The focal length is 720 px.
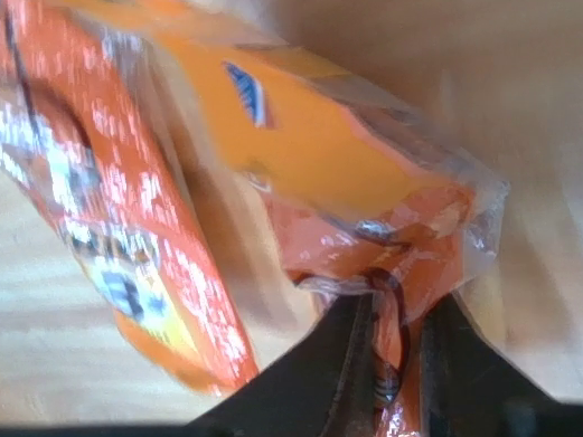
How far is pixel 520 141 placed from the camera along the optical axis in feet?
0.427

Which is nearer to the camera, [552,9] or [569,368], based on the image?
[552,9]

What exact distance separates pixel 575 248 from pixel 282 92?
71 millimetres

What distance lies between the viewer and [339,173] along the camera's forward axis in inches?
4.49

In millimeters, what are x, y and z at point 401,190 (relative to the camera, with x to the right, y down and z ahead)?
(17, -4, 111)

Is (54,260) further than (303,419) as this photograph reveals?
Yes

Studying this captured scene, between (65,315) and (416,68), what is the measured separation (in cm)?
24.4

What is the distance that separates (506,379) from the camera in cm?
8.7

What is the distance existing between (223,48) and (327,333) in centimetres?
4.9

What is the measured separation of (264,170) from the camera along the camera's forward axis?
0.120 meters

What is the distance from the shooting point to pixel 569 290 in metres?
0.153

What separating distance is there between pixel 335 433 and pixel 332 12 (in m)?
0.085

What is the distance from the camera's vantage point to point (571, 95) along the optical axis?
117 mm

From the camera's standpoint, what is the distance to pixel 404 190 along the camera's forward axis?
11.1 centimetres

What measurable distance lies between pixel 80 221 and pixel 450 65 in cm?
11.4

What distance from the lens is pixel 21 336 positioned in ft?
1.276

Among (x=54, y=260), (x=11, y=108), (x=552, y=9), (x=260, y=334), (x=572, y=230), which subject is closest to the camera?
(x=552, y=9)

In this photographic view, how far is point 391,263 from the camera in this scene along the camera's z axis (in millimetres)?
117

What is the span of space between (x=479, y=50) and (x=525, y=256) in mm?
52

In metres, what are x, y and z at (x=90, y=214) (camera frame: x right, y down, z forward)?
(-0.051, -0.001, 0.194)

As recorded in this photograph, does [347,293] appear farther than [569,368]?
No

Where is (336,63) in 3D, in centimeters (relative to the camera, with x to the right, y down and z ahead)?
(0.9, -3.0, 14.0)

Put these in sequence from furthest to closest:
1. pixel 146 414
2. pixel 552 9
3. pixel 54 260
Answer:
pixel 146 414, pixel 54 260, pixel 552 9
